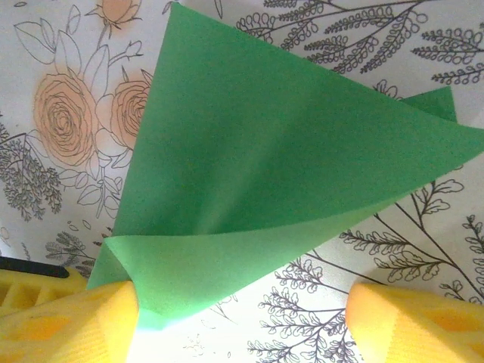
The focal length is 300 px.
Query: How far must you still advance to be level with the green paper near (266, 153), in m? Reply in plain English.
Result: Roughly 0.011 m ahead of the tips.
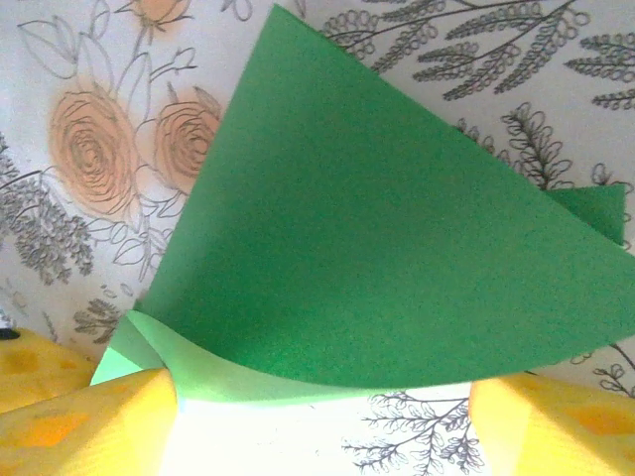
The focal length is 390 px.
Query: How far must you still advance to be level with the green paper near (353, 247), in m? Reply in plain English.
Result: Roughly 0.009 m ahead of the tips.
